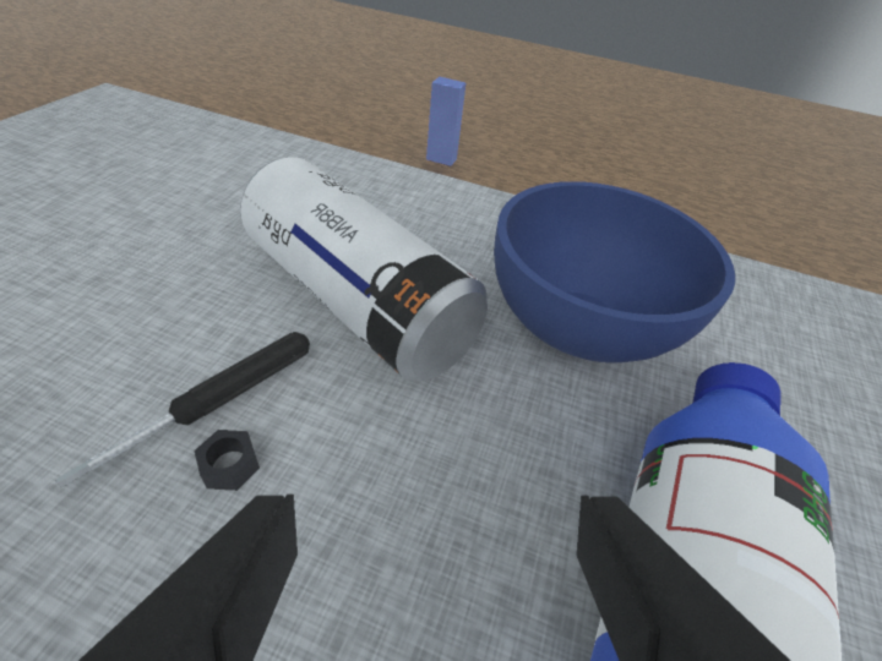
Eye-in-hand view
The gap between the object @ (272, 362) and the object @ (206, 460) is 0.5 in.
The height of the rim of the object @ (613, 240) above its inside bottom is 2.0 in.
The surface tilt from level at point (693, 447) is 43°.
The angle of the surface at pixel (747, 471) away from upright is 78°.
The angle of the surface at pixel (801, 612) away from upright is 73°.
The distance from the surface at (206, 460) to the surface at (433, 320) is 3.8 in.
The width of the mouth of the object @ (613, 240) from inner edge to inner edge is 3.9 in.
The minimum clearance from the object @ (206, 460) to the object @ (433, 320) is 2.3 in.
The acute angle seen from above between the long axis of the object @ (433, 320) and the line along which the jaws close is 46°.
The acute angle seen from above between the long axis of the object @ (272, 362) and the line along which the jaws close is 47°.
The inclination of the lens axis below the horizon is 45°.
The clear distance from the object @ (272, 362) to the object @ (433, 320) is 0.6 in.
